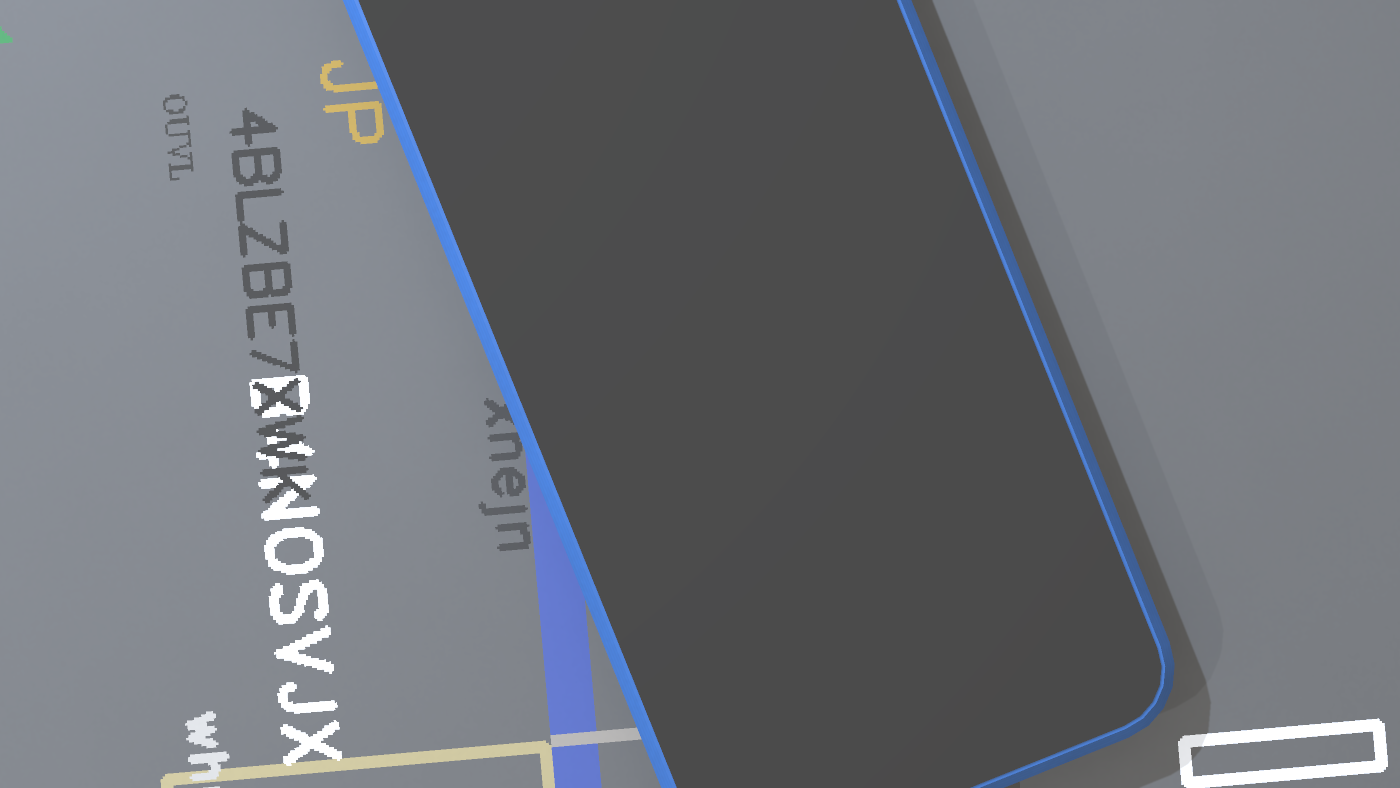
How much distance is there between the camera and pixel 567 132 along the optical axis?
306mm

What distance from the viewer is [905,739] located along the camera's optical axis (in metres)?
0.307

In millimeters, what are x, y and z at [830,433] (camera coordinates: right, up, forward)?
(17, -5, 307)

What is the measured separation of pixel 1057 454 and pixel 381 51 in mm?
102

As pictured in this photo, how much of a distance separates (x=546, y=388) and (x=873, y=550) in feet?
0.155

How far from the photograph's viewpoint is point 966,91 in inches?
12.38

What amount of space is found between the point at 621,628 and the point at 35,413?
8.3 cm

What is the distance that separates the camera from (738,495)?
307 millimetres

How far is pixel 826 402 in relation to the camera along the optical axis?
307 millimetres

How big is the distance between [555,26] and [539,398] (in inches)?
1.89

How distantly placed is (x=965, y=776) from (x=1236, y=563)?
4.6 cm

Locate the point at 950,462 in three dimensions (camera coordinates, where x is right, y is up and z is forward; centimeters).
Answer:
(3.2, -0.9, 30.7)

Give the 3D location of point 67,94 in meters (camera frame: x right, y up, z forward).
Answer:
(-0.084, 0.040, 0.315)

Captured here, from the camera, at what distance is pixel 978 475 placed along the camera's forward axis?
307 millimetres

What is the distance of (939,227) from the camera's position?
30.7 cm

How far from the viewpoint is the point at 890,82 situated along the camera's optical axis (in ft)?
1.005

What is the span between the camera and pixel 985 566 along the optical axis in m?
0.307

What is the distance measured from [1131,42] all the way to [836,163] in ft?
0.143
